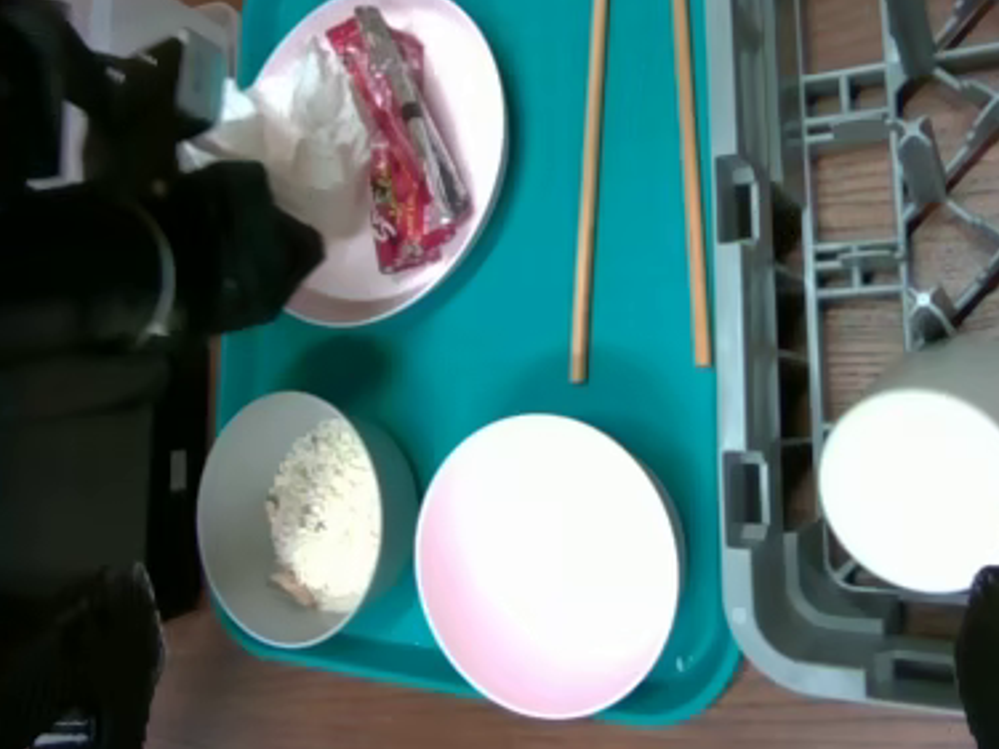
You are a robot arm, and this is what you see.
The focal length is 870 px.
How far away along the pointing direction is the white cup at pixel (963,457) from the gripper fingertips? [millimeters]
117 mm.
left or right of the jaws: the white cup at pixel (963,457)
Right.
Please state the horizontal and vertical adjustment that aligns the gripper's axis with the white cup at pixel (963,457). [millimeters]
Right 106 mm / down 61 mm.
